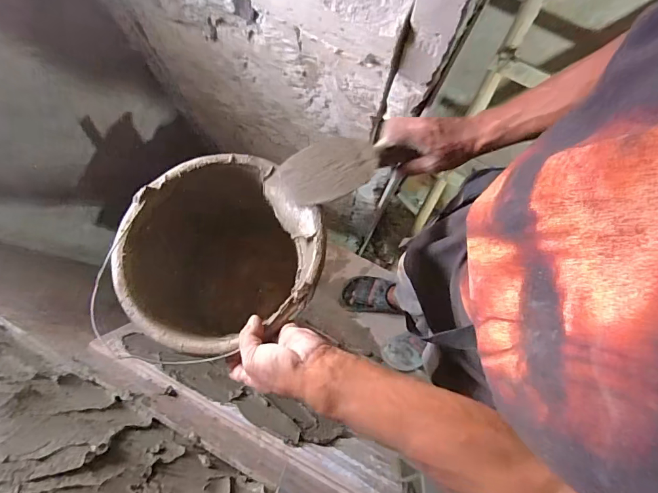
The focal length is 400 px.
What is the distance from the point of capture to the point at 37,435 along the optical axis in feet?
1.451

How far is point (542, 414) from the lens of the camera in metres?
0.270

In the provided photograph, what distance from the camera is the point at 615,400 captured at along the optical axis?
0.705 feet

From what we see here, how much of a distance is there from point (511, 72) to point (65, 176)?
4.931 feet

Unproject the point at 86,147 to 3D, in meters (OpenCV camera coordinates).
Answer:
(-0.733, -0.301, 1.226)

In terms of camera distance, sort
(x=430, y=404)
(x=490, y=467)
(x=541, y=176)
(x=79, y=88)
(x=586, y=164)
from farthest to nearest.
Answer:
(x=79, y=88) → (x=430, y=404) → (x=490, y=467) → (x=541, y=176) → (x=586, y=164)

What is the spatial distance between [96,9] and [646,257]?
1.239 m

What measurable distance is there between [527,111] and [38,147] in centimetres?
121.0

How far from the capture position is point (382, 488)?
722 millimetres

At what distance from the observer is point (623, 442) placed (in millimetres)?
207

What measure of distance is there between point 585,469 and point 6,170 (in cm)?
132.7

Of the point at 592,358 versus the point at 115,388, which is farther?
the point at 115,388

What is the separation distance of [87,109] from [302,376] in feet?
3.831

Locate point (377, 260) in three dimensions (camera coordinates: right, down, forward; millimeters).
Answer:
(296, 86, 2458)

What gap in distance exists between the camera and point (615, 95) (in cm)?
24.3

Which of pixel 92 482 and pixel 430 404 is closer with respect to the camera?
pixel 430 404

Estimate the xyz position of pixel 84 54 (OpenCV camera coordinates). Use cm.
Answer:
(-62.9, -49.4, 104.4)

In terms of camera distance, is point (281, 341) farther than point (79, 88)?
No

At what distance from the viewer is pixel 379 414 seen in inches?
13.66

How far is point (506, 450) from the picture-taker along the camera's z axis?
31.5 centimetres

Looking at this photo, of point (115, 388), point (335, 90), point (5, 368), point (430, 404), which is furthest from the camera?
point (335, 90)

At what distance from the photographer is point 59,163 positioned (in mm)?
1183

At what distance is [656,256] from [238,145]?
1.368 metres
